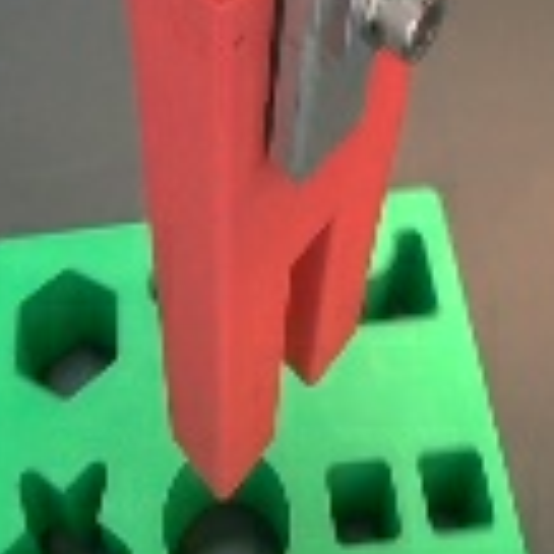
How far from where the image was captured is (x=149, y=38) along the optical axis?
12.7 cm

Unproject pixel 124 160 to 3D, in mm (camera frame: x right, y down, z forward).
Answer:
(-93, -53, 476)

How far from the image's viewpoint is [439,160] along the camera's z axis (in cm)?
48.1

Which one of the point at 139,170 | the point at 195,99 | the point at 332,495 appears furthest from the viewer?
the point at 139,170

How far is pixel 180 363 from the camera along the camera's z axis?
198mm

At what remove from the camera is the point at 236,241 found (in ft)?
0.501

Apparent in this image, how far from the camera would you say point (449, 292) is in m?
0.384

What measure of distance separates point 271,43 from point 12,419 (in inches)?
10.34

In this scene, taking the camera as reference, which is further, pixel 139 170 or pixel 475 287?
pixel 139 170

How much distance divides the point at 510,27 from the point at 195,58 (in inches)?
17.77

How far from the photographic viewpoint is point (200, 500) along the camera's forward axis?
1.191 ft

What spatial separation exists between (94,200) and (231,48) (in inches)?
14.17

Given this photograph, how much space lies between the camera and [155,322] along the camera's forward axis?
371 mm

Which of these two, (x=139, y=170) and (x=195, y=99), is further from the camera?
(x=139, y=170)

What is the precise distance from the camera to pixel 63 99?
19.48 inches

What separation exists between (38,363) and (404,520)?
0.626ft

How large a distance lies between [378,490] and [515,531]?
0.058 meters

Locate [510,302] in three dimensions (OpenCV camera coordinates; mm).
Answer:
(124, 10, 440)

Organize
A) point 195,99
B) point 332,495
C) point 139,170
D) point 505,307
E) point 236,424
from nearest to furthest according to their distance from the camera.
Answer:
point 195,99 → point 236,424 → point 332,495 → point 505,307 → point 139,170

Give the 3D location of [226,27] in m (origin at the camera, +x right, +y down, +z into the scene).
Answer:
(-0.007, -0.027, 0.113)

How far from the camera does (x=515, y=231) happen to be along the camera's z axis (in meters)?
0.461

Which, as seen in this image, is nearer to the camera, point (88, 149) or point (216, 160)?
point (216, 160)
